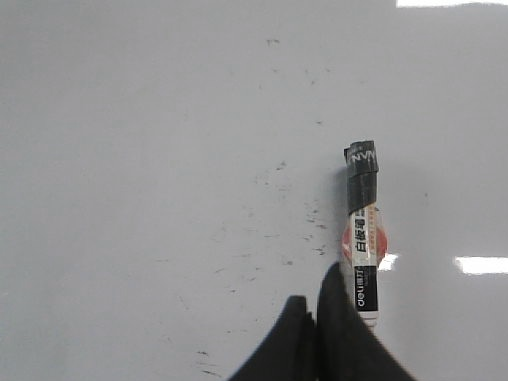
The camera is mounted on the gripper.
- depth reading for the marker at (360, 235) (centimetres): 31
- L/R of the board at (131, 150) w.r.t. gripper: left
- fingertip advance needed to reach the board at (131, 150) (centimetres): 25
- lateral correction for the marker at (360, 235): right
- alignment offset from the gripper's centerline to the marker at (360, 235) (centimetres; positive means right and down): (3, 5)
